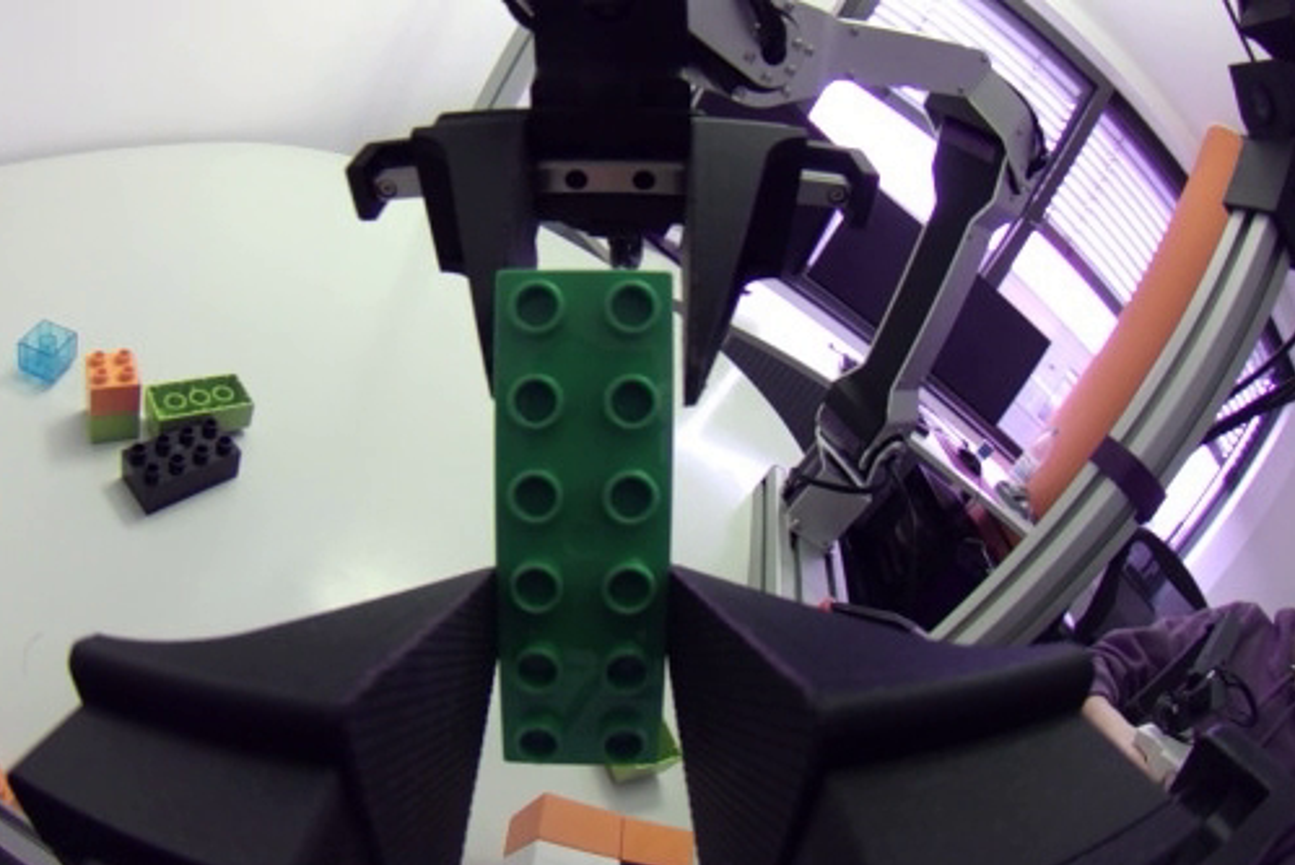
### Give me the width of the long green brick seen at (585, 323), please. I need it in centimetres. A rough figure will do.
3

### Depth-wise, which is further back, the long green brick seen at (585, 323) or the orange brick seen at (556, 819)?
orange brick

